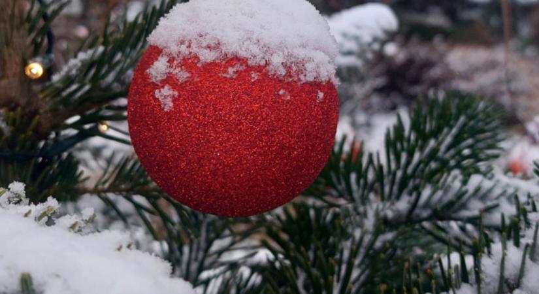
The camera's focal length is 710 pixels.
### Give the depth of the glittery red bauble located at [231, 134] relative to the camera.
approx. 10.6in

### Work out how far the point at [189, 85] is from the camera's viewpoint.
approx. 10.6in

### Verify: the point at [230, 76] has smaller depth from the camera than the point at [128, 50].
yes

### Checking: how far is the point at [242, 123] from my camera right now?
approx. 10.6in

